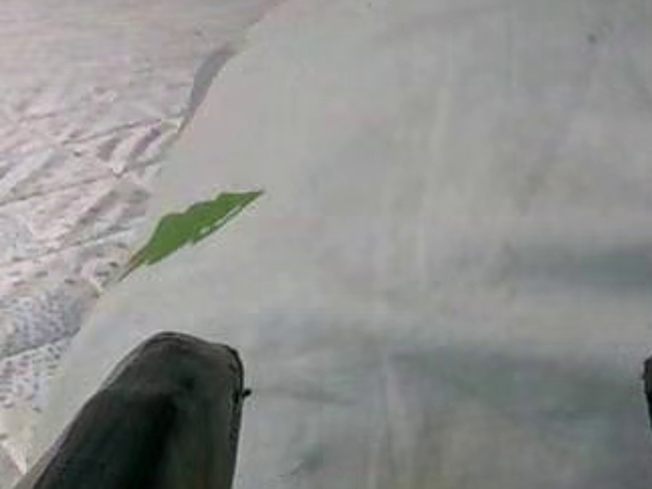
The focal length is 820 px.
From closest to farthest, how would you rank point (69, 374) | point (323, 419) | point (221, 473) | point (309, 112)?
point (221, 473) → point (323, 419) → point (69, 374) → point (309, 112)

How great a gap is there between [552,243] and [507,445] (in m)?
0.047

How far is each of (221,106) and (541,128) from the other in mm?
171

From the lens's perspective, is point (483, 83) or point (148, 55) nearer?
point (483, 83)

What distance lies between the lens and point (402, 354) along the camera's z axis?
0.182 m

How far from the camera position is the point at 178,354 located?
9.2cm

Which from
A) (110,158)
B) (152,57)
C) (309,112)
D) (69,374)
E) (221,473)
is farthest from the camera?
(152,57)

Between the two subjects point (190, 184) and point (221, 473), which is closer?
point (221, 473)

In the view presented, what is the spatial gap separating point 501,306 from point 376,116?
0.288 feet

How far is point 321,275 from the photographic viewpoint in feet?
0.661

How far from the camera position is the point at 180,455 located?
7.6cm

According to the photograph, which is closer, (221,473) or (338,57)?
(221,473)

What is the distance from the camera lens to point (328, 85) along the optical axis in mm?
282

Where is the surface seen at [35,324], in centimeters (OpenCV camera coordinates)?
(-15.7, 4.4, 45.7)

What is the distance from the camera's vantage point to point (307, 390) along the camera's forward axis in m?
0.186

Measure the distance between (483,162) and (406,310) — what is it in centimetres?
4.9

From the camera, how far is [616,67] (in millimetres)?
239

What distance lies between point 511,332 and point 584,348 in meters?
0.016

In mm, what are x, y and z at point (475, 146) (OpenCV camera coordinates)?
(40, -26, 219)

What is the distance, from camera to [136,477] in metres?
0.068

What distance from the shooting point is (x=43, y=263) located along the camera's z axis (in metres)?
0.524

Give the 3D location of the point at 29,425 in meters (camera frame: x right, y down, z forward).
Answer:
(-0.133, 0.082, 0.377)

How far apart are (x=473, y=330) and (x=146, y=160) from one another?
53.6 cm
